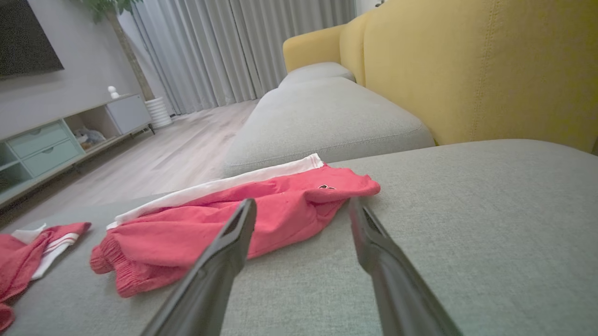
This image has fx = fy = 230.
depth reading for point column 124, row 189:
147.1cm.
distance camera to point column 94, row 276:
24.7cm.
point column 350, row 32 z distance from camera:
160.1cm.
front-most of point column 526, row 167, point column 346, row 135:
Point column 526, row 167.
